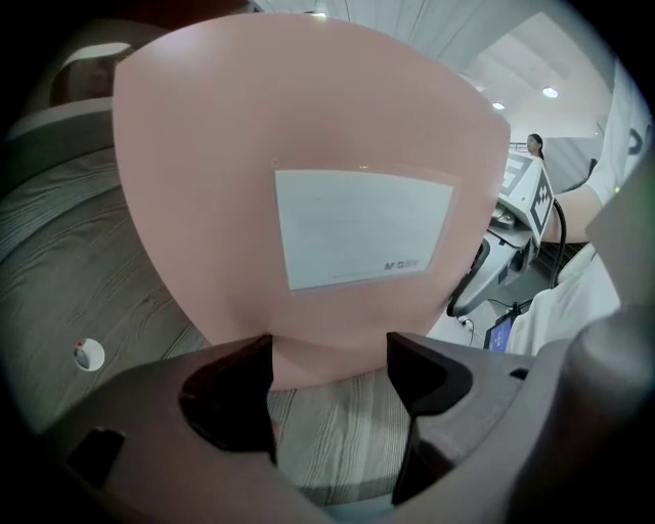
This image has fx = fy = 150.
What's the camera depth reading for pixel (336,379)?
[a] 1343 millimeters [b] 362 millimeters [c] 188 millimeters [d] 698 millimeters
[c]
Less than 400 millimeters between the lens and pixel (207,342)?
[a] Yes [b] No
[a]
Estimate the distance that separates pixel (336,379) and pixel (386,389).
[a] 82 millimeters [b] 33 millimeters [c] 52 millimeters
[a]
